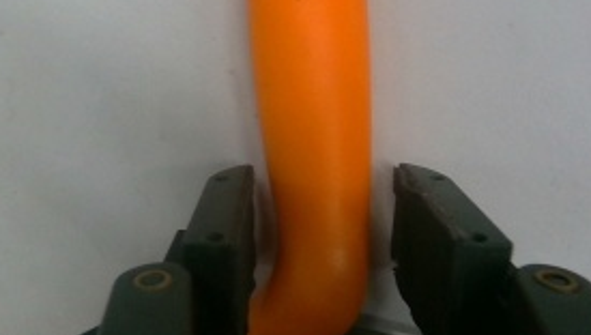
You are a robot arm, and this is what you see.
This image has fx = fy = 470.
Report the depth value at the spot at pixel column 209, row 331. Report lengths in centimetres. 7.1 cm
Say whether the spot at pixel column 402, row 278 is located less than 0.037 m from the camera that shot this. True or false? false
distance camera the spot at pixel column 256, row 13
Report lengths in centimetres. 9.8 cm
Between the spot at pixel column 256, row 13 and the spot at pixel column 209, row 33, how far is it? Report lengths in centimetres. 1.5 cm
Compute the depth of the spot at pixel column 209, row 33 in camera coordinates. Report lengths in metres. 0.108 m
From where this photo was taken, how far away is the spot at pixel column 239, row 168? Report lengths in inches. 4.1 in
